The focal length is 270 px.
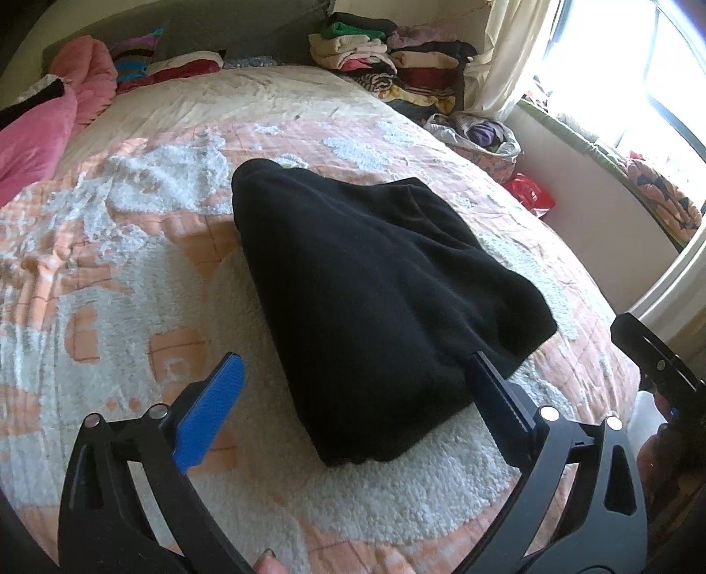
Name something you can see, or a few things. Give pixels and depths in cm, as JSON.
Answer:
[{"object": "peach-and-white quilt", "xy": [132, 274], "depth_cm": 18.1}]

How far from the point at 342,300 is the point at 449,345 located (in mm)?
61

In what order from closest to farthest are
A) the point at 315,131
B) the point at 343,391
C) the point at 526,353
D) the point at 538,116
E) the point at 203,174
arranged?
the point at 343,391 → the point at 526,353 → the point at 203,174 → the point at 315,131 → the point at 538,116

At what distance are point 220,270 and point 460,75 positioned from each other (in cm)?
190.2

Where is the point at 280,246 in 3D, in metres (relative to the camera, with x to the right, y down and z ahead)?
(-0.042, -0.020, 0.156)

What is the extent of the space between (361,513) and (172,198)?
1.127 feet

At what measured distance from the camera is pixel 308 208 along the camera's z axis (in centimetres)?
18.1

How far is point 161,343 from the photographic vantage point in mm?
155

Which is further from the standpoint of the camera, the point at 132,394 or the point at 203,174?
the point at 203,174

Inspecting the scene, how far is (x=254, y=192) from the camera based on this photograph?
18.7 centimetres

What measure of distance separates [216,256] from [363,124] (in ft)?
1.656

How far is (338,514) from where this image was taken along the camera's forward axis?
10.9cm

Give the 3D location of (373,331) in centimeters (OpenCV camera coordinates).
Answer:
(1.0, 2.4, 12.7)

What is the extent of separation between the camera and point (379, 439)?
0.106 metres

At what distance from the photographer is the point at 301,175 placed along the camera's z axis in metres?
0.219

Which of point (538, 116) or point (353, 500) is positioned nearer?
point (353, 500)

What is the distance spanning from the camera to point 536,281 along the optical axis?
0.283 meters

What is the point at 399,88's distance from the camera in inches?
49.11
